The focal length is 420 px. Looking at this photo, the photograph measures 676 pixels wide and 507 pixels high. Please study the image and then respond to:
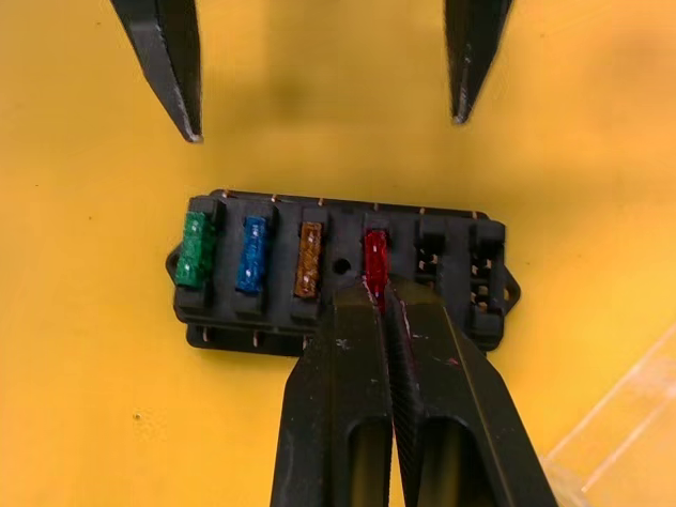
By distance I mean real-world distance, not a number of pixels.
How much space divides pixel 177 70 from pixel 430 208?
84mm

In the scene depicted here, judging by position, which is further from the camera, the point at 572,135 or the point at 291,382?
the point at 572,135

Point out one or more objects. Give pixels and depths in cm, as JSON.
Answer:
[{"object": "green fuse", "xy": [196, 248], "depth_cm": 11.6}, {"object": "blue fuse", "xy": [250, 255], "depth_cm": 11.6}, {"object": "red fuse", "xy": [375, 255], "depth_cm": 11.2}, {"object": "orange fuse", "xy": [308, 257], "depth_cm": 11.7}]

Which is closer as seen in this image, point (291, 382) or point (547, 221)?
point (291, 382)

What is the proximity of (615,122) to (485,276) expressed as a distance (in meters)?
0.085

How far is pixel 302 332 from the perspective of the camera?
0.397 feet

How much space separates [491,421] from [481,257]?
65mm

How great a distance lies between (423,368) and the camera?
0.209 feet

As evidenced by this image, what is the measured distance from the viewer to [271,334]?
12.9 centimetres

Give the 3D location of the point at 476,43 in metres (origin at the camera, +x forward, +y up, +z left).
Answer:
(0.102, 0.053, -0.035)

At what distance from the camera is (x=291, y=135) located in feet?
0.491

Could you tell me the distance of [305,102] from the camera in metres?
0.152

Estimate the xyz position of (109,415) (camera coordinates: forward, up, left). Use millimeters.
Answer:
(132, -52, 74)

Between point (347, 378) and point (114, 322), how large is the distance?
110 mm

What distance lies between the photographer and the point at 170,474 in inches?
5.07

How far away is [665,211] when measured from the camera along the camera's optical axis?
0.142m

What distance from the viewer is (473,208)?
14.2 centimetres
